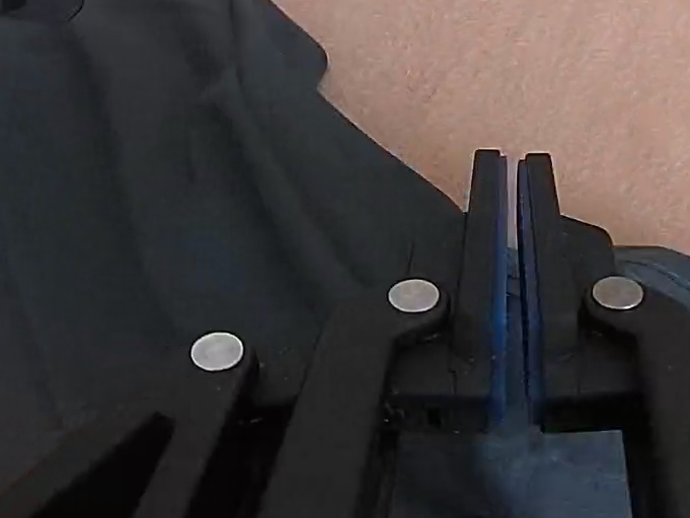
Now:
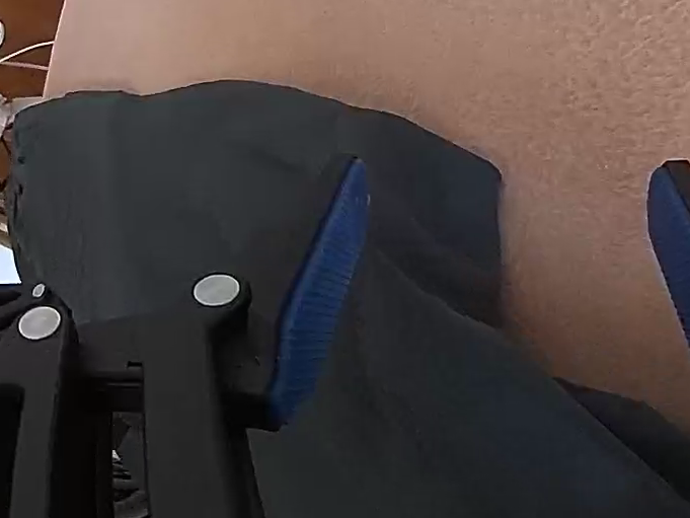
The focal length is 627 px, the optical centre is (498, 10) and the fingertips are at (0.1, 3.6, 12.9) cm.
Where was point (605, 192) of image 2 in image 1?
[404, 87]
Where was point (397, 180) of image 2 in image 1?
[271, 33]
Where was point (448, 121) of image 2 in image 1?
[306, 23]
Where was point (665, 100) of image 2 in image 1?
[461, 45]
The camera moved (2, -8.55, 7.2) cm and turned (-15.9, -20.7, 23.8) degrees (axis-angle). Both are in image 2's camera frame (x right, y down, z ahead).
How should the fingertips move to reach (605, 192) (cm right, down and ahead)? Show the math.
Same point in image 1: (404, 87)
Lens distortion: small
With the camera's turn undone = (404, 87) rotated by (15.9, 20.7, -23.8) degrees = (631, -101)
Shift in y = -101 - 192 = -293 px
Pixels from centre = -101 - 10 = -111 px
Depth = (focal length * move down - pixels from centre * move ahead) / shift = (627 * (-8.55) - (-111) * 7.2) / (-293) = (-5360.85 - (-799.2)) / (-293) = -4561.65 / (-293) = 15.6 cm
Right of the camera ≈ 2.8 cm
Down from the camera ≈ 4.7 cm
Offset = (right, down, depth) - fingertips = (2.8, 4.7, 15.6) - (0.1, 3.6, 12.9) = (2.7, 1.1, 2.7) cm
Would the fingertips close on that exact spot? no
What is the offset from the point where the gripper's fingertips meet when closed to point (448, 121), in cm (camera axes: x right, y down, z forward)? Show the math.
Same point in image 1: (306, 23)
Lens distortion: small
With the camera's turn undone = (306, 23) rotated by (15.9, 20.7, -23.8) degrees = (517, -119)
Shift in y = -119 - 121 = -240 px
Pixels from centre = -119 - 10 = -129 px
Depth = (focal length * move down - pixels from centre * move ahead) / shift = (627 * (-8.55) - (-129) * 7.2) / (-240) = (-5360.85 - (-928.8)) / (-240) = -4432.05 / (-240) = 18.5 cm
Right of the camera = (x - centre x) * depth / focal length = (448 - 498) * 18.5 / 627 = -1.5 cm
Down from the camera = (y - centre y) * depth / focal length = (121 - 10) * 18.5 / 627 = 3.3 cm
Offset = (right, down, depth) - fingertips = (-1.5, 3.3, 18.5) - (0.1, 3.6, 12.9) = (-1.6, -0.3, 5.6) cm
Would the fingertips close on that exact spot? no
